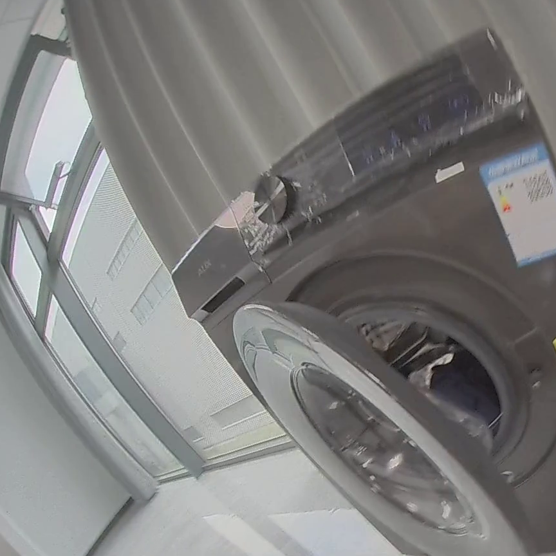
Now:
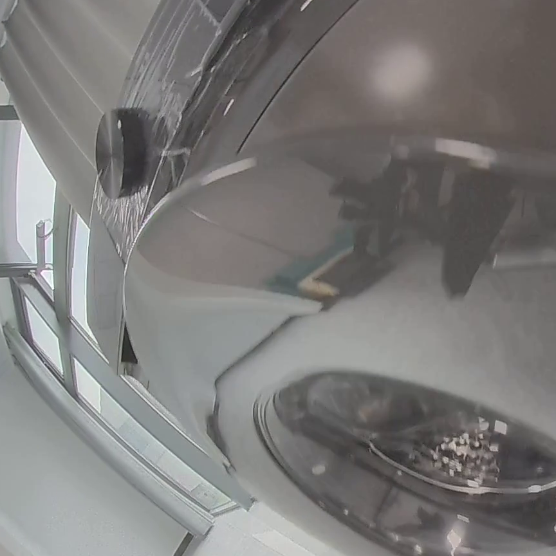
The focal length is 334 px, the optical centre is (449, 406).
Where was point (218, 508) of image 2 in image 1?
[166, 474]
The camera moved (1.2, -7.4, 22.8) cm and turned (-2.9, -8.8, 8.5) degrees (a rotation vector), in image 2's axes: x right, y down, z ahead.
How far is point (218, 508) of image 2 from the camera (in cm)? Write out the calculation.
Same point in image 1: (166, 474)
Lens distortion: too large to triangulate
Depth ~ 257.2 cm
